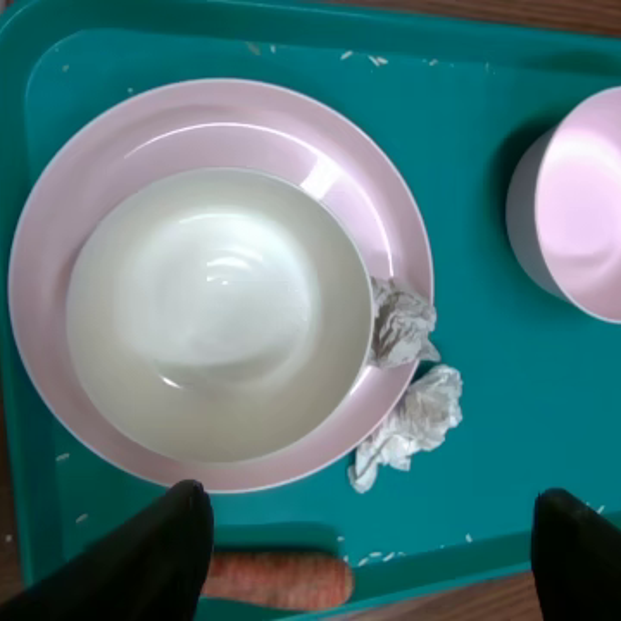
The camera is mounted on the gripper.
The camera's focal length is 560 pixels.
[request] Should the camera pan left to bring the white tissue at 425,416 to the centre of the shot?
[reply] no
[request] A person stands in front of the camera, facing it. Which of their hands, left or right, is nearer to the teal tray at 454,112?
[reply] left
